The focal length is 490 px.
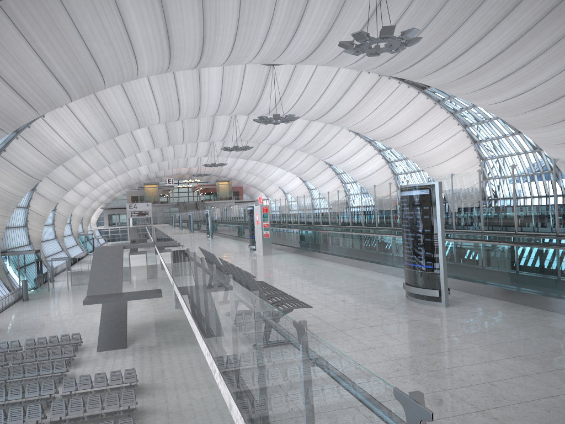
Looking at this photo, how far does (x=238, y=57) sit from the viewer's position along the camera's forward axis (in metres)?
31.8

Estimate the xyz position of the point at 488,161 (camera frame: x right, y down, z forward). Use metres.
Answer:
(21.84, -5.35, 51.86)

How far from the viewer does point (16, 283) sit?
4688 cm

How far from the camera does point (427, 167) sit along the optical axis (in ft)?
185

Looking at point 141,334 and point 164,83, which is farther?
point 164,83

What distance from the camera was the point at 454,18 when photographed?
29449 millimetres

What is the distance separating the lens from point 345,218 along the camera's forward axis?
17.3m

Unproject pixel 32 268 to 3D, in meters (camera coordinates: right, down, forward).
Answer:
(-24.23, 5.49, 47.49)

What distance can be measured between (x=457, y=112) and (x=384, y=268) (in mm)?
41476

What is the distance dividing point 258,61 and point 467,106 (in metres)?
23.2

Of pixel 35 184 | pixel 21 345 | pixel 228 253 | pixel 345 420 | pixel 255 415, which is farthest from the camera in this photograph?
pixel 35 184

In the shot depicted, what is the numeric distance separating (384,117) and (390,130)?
7.24 feet

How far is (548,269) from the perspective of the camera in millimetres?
6799

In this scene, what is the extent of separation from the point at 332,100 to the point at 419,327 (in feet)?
144

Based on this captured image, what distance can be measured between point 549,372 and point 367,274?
6891 mm

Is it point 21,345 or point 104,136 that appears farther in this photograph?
point 104,136

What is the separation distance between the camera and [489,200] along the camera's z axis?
33.2ft

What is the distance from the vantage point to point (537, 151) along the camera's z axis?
148 ft

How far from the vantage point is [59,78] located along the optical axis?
26.0 m

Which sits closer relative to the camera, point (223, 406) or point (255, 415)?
point (255, 415)

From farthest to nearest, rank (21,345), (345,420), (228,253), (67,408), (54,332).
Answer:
(54,332) > (21,345) > (228,253) > (67,408) > (345,420)

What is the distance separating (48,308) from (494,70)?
123 ft

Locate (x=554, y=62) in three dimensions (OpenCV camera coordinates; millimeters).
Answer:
(17943, -9835, 32243)
